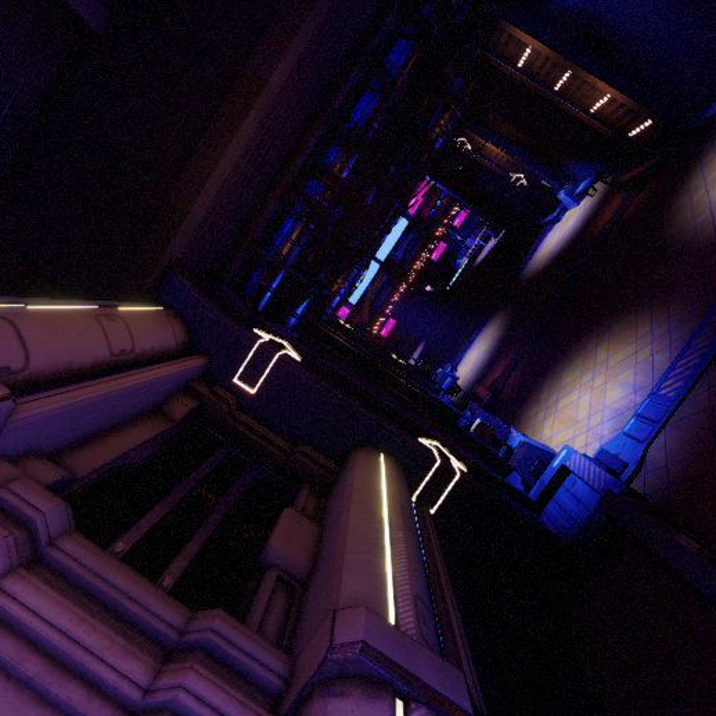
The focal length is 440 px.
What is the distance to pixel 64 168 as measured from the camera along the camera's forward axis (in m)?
7.54

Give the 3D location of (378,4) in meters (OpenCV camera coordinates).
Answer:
(0.44, -7.68, 9.26)

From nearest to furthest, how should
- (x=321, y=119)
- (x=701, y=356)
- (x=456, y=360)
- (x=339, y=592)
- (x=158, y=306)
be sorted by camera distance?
1. (x=339, y=592)
2. (x=158, y=306)
3. (x=701, y=356)
4. (x=321, y=119)
5. (x=456, y=360)

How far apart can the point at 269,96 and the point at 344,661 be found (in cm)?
791

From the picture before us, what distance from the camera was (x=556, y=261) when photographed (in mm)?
20675

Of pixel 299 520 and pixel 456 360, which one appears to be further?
pixel 456 360

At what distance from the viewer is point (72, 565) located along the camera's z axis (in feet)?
10.8

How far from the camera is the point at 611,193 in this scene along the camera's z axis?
1924 cm

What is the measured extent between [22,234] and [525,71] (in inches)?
724

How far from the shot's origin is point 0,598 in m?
2.77

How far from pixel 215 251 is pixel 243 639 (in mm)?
7727

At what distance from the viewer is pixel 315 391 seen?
7936mm

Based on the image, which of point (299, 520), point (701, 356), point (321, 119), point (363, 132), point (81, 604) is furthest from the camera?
point (363, 132)

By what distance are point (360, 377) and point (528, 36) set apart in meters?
13.3

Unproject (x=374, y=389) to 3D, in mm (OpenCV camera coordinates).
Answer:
(477, 943, 13730)

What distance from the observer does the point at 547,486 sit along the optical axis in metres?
10.1

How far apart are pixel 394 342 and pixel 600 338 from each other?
4576cm

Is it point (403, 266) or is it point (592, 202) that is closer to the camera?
point (592, 202)

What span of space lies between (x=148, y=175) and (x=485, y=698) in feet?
30.1

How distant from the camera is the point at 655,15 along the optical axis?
13.0m

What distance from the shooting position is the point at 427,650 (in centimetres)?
337

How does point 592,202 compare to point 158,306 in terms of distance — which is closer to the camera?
point 158,306

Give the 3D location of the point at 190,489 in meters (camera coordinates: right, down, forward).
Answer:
(-2.15, 1.66, 5.65)
